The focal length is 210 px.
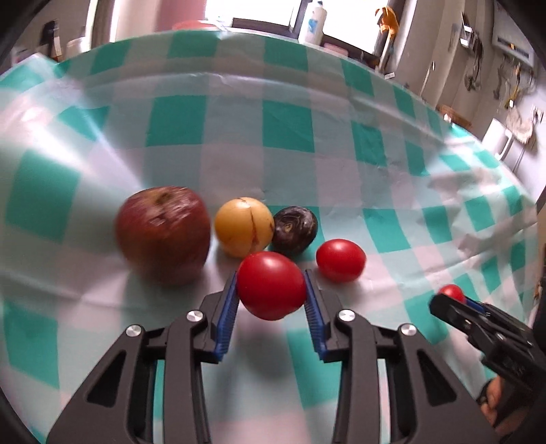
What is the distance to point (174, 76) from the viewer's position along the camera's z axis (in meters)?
0.164

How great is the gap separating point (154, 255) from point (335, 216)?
16.9 cm

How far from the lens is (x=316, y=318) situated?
0.080m

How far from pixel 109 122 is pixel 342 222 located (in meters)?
0.267

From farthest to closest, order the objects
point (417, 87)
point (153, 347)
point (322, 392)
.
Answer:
point (417, 87) > point (322, 392) > point (153, 347)

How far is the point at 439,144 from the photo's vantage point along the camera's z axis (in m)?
0.296

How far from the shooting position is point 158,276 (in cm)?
10.8

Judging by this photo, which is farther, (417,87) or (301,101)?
(417,87)

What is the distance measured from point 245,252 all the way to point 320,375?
99 millimetres

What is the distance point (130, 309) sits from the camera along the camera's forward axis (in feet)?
0.364

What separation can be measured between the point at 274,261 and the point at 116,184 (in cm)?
14.8

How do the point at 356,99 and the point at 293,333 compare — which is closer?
the point at 293,333

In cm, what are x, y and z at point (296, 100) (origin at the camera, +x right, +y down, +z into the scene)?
(2.6, -13.7, 20.3)

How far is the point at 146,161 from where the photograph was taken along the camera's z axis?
164 millimetres

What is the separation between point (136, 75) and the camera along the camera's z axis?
0.151 meters

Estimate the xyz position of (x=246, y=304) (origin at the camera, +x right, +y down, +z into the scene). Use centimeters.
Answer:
(-1.4, 4.2, 10.6)

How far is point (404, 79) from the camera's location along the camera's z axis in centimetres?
70.8

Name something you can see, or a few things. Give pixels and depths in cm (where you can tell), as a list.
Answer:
- white bottle (314,20)
- yellow round fruit (244,226): 13.7 cm
- brown-red apple (162,234): 9.9 cm
- red tomato (271,285): 10.0 cm
- dark wrinkled fruit (295,230): 15.9 cm
